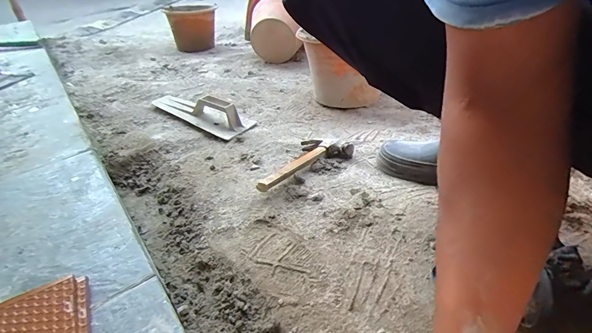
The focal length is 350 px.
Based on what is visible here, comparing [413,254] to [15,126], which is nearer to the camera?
[413,254]

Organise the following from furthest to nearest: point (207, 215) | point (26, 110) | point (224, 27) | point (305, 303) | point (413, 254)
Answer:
point (224, 27) > point (26, 110) > point (207, 215) > point (413, 254) > point (305, 303)

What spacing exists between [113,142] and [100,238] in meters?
0.456

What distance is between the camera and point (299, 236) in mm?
555

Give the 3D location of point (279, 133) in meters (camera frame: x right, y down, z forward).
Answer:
(-0.041, -0.081, 0.863)

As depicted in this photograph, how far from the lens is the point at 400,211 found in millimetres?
572

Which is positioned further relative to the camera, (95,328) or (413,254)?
(413,254)

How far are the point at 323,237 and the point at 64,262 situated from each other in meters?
0.351

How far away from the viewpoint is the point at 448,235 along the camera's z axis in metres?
0.271

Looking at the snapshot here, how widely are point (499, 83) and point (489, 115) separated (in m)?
0.024

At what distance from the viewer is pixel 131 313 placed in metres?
0.375

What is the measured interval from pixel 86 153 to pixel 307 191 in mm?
454

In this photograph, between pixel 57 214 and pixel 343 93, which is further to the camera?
pixel 343 93

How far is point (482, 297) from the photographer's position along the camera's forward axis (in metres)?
0.245

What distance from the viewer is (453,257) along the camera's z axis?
26.5 cm

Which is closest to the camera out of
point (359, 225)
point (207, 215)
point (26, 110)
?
point (359, 225)

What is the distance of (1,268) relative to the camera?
0.454 m

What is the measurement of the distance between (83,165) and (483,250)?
0.680 m

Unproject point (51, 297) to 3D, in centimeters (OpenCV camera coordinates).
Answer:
(-26.4, 14.1, 37.9)

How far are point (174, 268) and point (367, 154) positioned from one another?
427mm

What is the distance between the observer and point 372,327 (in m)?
0.421

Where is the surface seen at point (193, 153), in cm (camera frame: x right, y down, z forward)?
(-23.7, -3.0, 81.4)

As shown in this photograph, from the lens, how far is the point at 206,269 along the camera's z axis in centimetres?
55.0
